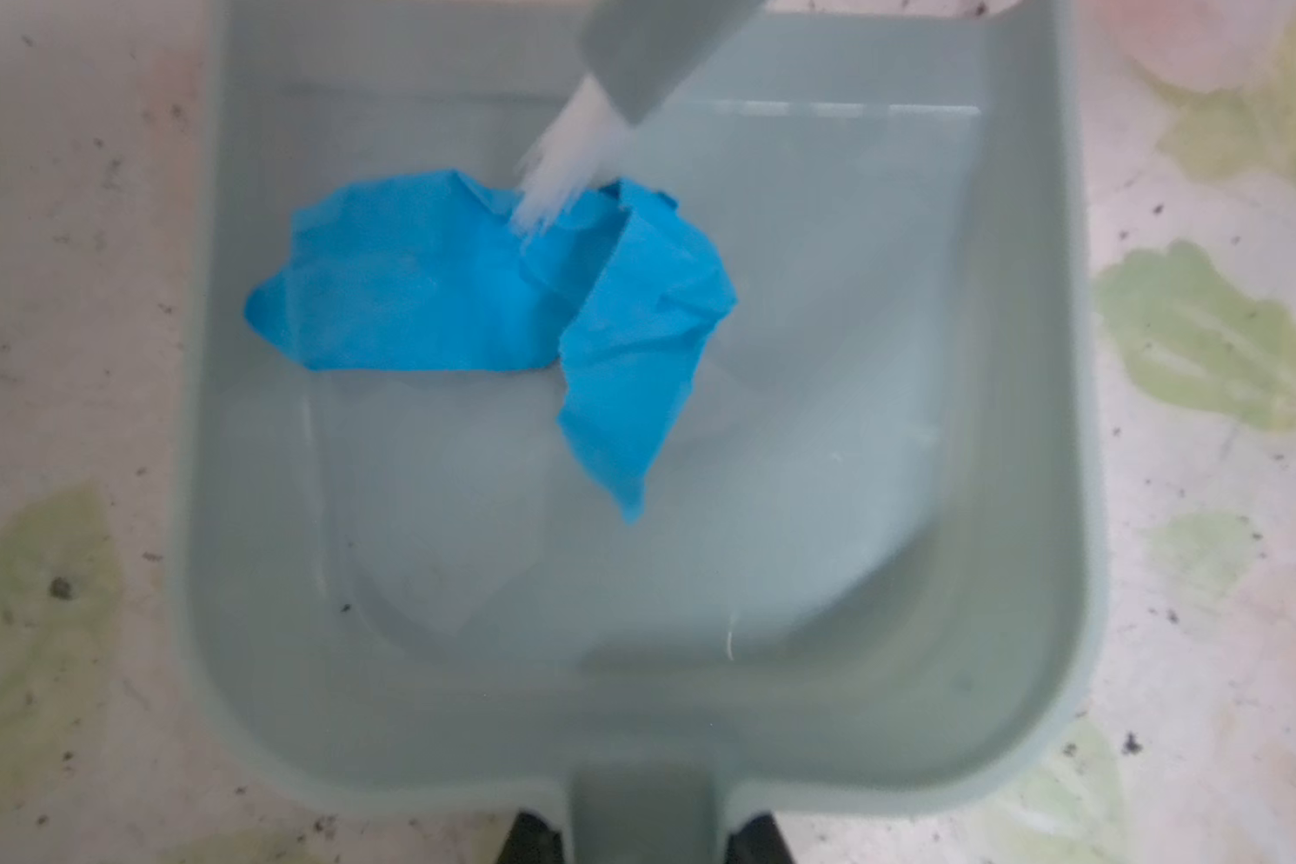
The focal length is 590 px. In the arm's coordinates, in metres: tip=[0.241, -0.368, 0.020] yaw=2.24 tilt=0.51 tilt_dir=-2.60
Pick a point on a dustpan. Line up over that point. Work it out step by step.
Dustpan: pixel (824, 641)
Spot straight below the gripper: (637, 757)
Gap right in the image: about 0.031 m
Gap up in the image: about 0.019 m
Image right, in the arm's axes = (cos(yaw), sin(yaw)) = (cos(2.24), sin(2.24)) = (-0.620, 0.784)
Image up, in the arm's axes = (-sin(yaw), cos(yaw)) = (-0.784, -0.620)
Move = gap right * image right + gap up * image up = 0.031 * (-0.620, 0.784) + 0.019 * (-0.784, -0.620) = (-0.034, 0.013) m
Target = tip + move = (0.241, -0.368) + (-0.034, 0.013) = (0.207, -0.355) m
Distance to move = sqrt((-0.034)^2 + 0.013^2) = 0.036 m
Lined up to begin with (within 0.02 m)? 0.036 >= 0.02, so no
